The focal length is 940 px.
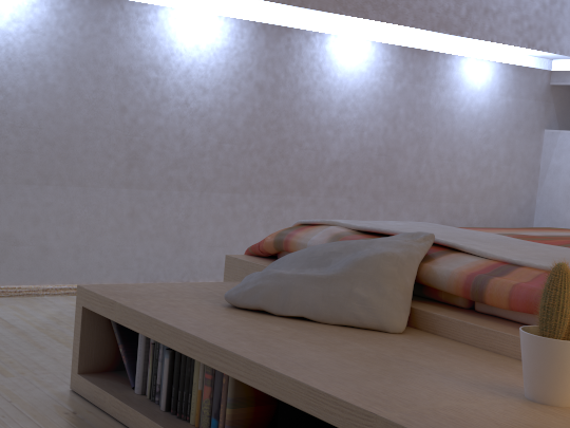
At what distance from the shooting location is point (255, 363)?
6.30 feet

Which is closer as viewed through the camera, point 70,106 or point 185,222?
point 70,106

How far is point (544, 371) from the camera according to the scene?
181cm

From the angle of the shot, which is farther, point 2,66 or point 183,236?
point 183,236

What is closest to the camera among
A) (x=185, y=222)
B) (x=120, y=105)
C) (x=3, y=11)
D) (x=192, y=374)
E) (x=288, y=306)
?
(x=192, y=374)

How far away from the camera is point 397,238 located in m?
2.63

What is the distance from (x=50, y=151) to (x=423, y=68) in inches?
87.5

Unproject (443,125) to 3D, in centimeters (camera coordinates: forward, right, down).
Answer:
(534, 89, -50)

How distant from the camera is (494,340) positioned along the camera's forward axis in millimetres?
2255

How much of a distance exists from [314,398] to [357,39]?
3369mm

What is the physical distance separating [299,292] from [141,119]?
1.98 meters

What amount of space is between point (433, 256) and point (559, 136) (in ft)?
11.2

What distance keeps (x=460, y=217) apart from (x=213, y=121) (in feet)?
5.89

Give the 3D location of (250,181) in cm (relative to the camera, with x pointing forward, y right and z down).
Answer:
(459, -17, -16)

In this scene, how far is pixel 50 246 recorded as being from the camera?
3.99 meters

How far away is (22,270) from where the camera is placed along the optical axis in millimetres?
3926

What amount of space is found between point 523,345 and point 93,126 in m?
2.63

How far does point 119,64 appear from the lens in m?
4.09

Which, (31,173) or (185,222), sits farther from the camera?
(185,222)

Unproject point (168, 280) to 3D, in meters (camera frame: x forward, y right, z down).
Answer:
(4.37, -0.55, 0.31)

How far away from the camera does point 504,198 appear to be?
5.72 metres

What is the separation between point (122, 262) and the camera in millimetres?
4211

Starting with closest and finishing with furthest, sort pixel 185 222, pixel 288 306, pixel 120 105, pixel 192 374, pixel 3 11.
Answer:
pixel 192 374 < pixel 288 306 < pixel 3 11 < pixel 120 105 < pixel 185 222
